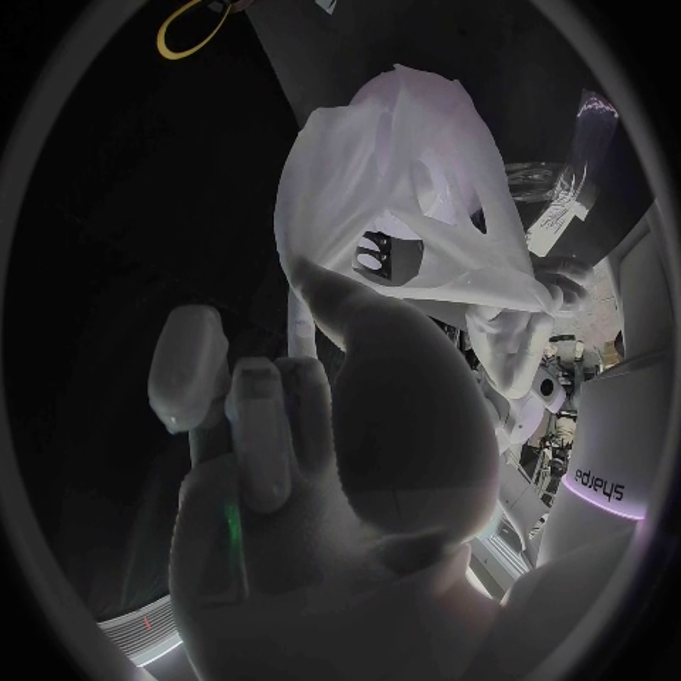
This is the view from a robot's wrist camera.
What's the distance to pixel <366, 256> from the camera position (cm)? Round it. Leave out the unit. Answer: 57
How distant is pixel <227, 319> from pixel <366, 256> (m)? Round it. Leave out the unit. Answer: 0.51
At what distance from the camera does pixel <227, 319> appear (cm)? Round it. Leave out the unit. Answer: 62
